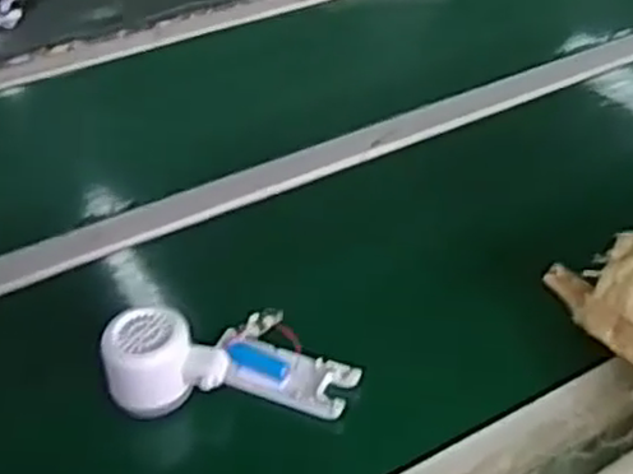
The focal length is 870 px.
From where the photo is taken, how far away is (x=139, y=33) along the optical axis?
1047 millimetres

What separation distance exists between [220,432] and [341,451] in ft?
0.715

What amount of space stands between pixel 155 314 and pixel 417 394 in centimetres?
35.2

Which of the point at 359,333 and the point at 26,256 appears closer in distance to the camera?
the point at 26,256

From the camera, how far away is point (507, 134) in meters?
0.872

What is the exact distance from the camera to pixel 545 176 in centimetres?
87.7

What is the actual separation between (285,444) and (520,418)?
18.4 cm

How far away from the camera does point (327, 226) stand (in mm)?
867

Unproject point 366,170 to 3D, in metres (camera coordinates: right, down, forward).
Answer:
(0.050, -0.068, 0.867)

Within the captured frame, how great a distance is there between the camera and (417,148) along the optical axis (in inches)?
34.22

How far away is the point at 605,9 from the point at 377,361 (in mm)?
1009

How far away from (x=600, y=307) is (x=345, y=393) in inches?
7.04

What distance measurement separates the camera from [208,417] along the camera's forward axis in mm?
635

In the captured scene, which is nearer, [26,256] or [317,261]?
[26,256]

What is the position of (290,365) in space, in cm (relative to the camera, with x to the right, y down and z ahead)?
(-1.9, 8.8, 62.4)

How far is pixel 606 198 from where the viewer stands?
2.865ft

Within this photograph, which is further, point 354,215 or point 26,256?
point 354,215

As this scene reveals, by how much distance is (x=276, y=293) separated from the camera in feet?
2.821

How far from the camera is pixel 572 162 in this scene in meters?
0.873

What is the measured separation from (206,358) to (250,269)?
262mm

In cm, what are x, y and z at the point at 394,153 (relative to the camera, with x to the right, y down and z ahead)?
(7.8, -8.5, 86.4)
